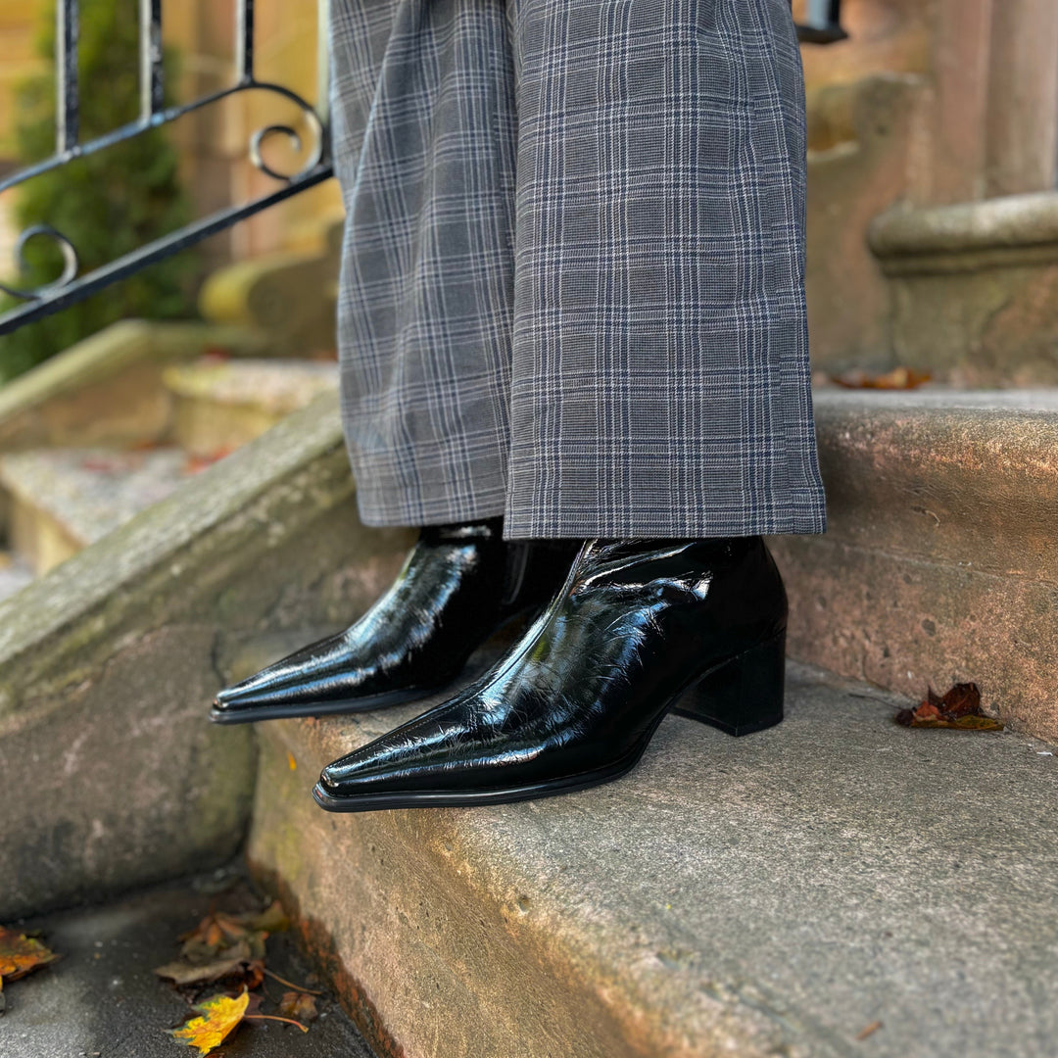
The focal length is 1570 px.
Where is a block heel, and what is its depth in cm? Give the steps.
Pixel: (742, 691)
Edges: (697, 719), (785, 661)
Apparent span = √((785 − 697)² + (719 − 661)²) = 105 px
Actual span ≈ 5.7 cm
Depth = focal length × actual span / apparent span = 1570 × 5.7 / 105 = 85.2 cm
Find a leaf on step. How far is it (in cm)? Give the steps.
Pixel: (225, 948)
Edges: (160, 977), (287, 918)
Apparent span = √((287 − 160)² + (977 − 918)²) = 140 px
Actual span ≈ 8.3 cm
Depth = focal length × actual span / apparent span = 1570 × 8.3 / 140 = 93.1 cm
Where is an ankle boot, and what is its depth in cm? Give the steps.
Pixel: (593, 683)
Edges: (329, 809), (780, 584)
Apparent span = √((780 − 329)² + (809 − 584)²) = 504 px
Actual span ≈ 25.2 cm
Depth = focal length × actual span / apparent span = 1570 × 25.2 / 504 = 78.5 cm
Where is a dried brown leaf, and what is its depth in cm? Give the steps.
Pixel: (950, 711)
Edges: (896, 714), (999, 721)
Apparent span = √((999 − 896)² + (721 − 714)²) = 103 px
Actual span ≈ 5.6 cm
Depth = focal length × actual span / apparent span = 1570 × 5.6 / 103 = 85.4 cm
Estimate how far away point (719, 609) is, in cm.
80.7
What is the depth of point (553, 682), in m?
0.77
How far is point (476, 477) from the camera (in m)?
0.88
